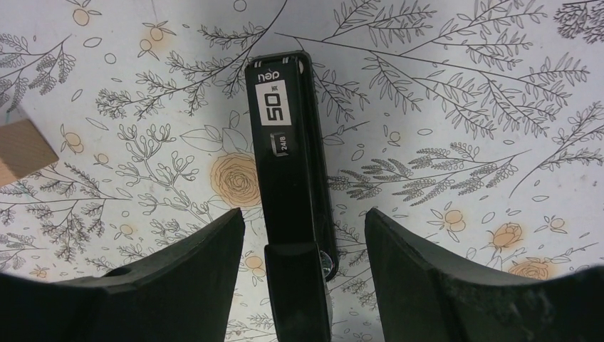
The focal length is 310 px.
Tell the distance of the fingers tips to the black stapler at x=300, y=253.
around 0.019 meters
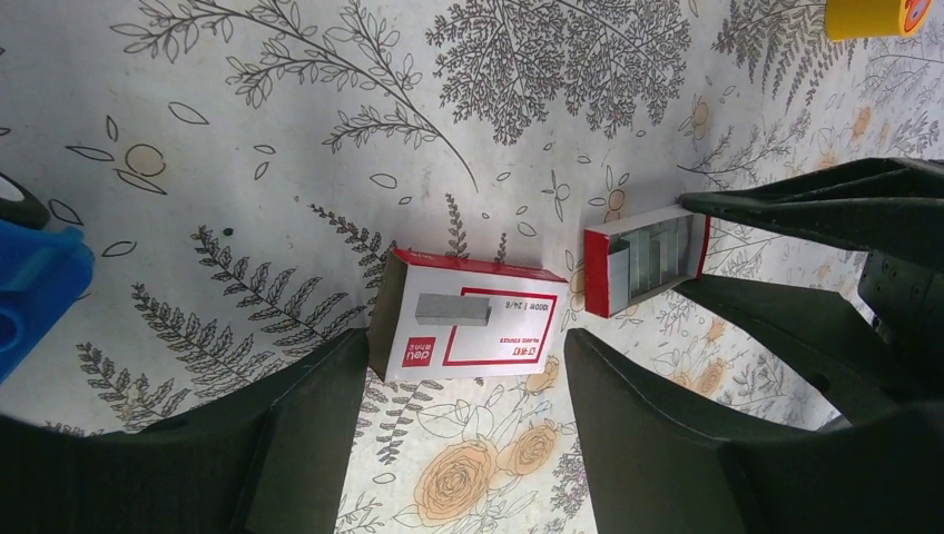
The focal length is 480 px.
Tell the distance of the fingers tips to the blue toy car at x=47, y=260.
around 0.101 meters
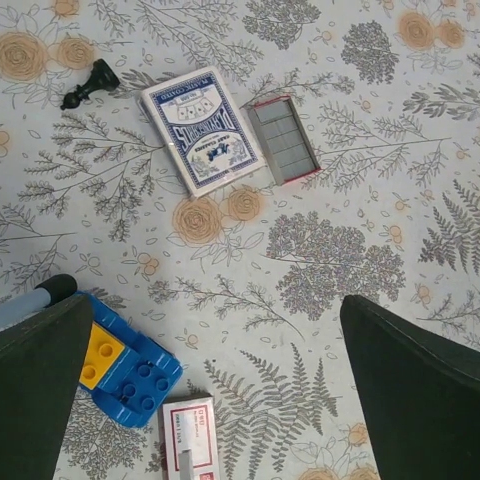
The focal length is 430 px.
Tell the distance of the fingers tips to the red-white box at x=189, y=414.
around 0.190 meters
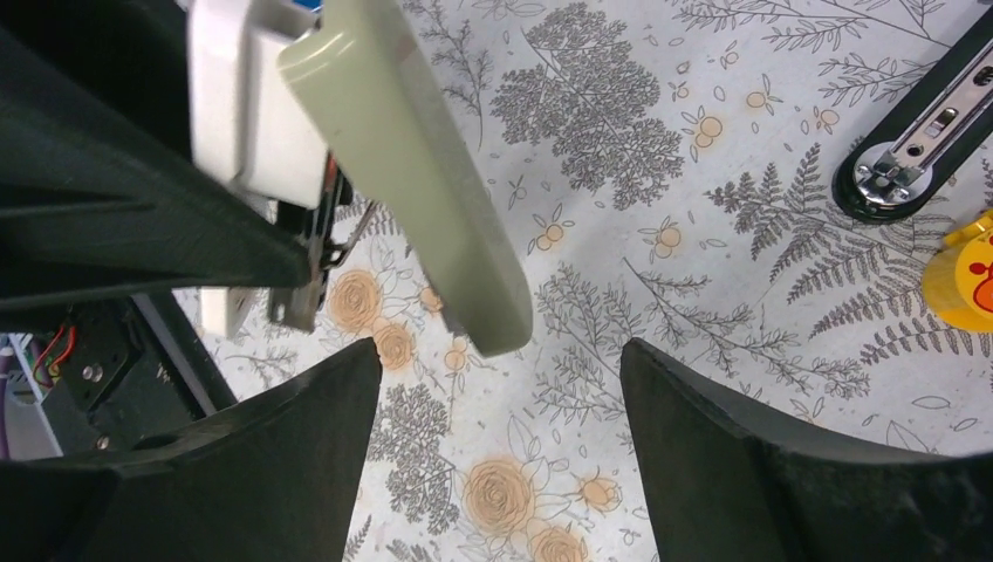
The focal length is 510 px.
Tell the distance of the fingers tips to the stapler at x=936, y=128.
around 0.197 meters
